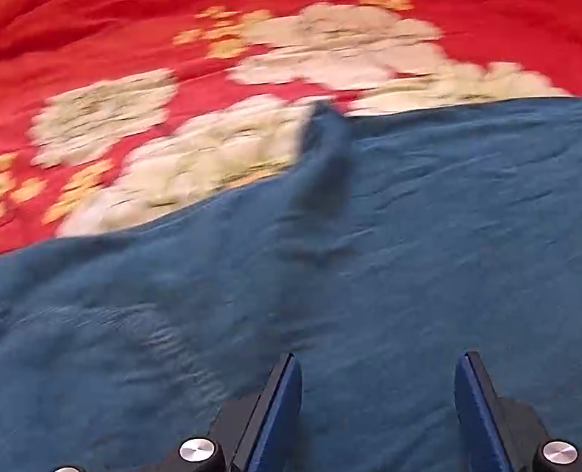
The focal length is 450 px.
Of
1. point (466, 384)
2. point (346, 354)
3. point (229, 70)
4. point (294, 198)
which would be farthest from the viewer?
point (229, 70)

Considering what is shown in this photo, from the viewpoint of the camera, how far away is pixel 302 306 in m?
0.156

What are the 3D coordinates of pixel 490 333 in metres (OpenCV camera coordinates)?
(0.066, 0.033, 0.138)

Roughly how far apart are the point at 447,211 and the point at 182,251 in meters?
0.109

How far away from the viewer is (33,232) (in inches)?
8.62

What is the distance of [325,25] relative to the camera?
353mm

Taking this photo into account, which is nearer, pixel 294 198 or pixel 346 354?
pixel 346 354

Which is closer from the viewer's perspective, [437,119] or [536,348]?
[536,348]

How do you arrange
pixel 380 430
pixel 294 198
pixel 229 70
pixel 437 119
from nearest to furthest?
pixel 380 430, pixel 294 198, pixel 437 119, pixel 229 70

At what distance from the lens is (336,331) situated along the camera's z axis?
0.483 ft

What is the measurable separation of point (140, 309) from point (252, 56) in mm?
232

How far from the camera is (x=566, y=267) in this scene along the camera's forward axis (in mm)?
151

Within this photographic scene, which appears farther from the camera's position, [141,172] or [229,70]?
[229,70]

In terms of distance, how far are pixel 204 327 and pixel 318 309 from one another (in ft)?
0.131

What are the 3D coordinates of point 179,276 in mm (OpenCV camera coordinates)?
(-43, 15, 169)

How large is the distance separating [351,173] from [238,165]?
0.219ft

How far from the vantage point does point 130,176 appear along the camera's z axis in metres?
0.237

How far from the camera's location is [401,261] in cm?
16.4

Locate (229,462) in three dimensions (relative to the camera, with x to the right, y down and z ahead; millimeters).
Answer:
(-13, 43, 80)

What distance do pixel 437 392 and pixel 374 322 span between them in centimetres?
3.3

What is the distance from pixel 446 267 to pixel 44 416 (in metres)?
0.149

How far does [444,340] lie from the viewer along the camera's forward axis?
0.457 feet

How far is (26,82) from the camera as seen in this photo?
0.354 m
